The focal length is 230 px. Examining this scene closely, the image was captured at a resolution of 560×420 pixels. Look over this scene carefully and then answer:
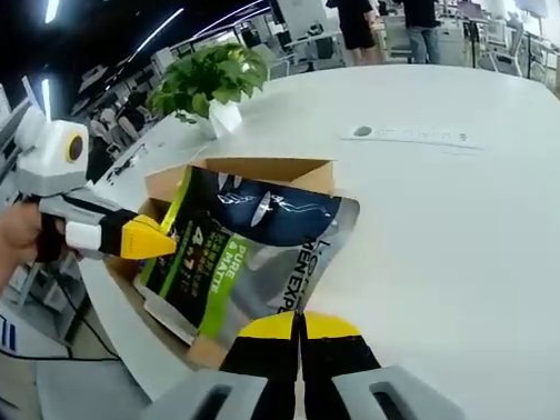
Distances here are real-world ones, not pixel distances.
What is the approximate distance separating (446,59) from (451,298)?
292.0cm

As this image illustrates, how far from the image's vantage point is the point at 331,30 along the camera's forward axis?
9.290 ft

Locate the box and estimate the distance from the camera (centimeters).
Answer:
(276, 170), 39.9 centimeters

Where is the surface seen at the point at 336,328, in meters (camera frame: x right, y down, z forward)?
(0.022, 0.048, 0.084)

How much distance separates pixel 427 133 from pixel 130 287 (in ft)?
1.985

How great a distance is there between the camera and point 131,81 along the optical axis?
4791 mm

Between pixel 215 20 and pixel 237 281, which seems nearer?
pixel 237 281

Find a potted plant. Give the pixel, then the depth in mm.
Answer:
[207, 79], 563 mm

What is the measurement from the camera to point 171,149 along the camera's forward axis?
2.847 feet

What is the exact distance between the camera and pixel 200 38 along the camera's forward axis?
4822 millimetres

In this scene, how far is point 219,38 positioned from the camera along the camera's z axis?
488.4 cm

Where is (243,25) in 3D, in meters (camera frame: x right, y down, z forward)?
(-1.058, -4.816, 4.667)

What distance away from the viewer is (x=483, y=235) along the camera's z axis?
208mm

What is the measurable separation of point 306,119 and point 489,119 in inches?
18.41

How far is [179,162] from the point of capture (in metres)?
0.714

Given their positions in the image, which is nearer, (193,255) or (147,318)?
(193,255)

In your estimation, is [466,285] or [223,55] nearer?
[466,285]

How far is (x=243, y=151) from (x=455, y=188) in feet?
1.556

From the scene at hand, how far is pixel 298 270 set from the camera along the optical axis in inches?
5.31
